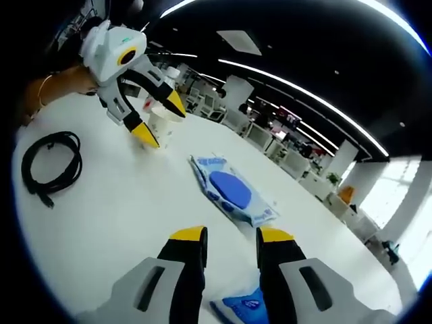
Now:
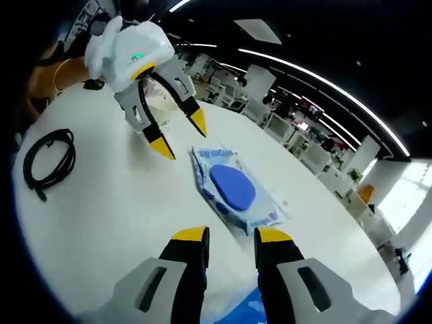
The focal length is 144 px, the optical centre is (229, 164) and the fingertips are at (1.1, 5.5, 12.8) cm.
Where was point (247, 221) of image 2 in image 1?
[250, 215]
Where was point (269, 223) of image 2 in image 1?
[266, 218]
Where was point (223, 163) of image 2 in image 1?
[220, 170]
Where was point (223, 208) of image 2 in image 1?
[228, 207]
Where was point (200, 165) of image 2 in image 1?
[201, 171]
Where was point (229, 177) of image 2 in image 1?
[227, 181]
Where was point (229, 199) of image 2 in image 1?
[231, 199]
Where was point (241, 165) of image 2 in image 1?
[234, 171]
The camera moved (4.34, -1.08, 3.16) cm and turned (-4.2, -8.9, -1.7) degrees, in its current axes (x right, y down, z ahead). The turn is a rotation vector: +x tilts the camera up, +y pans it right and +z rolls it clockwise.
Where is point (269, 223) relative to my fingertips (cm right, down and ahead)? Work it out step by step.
In image 1: (266, 218)
Lens distortion: small
Without the rotation = (266, 218) rotated by (4.2, 8.9, 1.7) degrees = (288, 210)
Parallax in x = 288 - 269 = 19 px
Pixels from centre = 288 - 229 = 59 px
Depth = (focal length × move right - pixels from centre × move ahead) / parallax = (144 × 4.34 - 59 × 3.16) / 19 = (624.96 - 186.44) / 19 = 438.52 / 19 = 23.1 cm
Right of the camera ≈ 7.1 cm
Down from the camera ≈ 10.5 cm
Offset = (right, down, depth) - fingertips = (7.1, 10.5, 23.1) - (1.1, 5.5, 12.8) = (6.0, 5.0, 10.3) cm
If I closed now, would that point be between the fingertips? no
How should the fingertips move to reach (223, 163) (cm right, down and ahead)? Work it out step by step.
In image 1: (220, 170)
Lens distortion: small
Without the rotation = (220, 170) rotated by (4.2, 8.9, 1.7) degrees = (242, 159)
Parallax in x = 242 - 223 = 19 px
Pixels from centre = 242 - 229 = 13 px
Depth = (focal length × move right - pixels from centre × move ahead) / parallax = (144 × 4.34 - 13 × 3.16) / 19 = (624.96 - 41.08) / 19 = 583.88 / 19 = 30.7 cm
Right of the camera = (x - centre x) × depth / focal length = (223 - 229) × 30.7 / 144 = -1.3 cm
Down from the camera = (y - centre y) × depth / focal length = (163 - 164) × 30.7 / 144 = -0.2 cm
Offset = (right, down, depth) - fingertips = (-1.3, -0.2, 30.7) - (1.1, 5.5, 12.8) = (-2.4, -5.7, 17.9) cm
If I closed now, would that point be between the fingertips? no
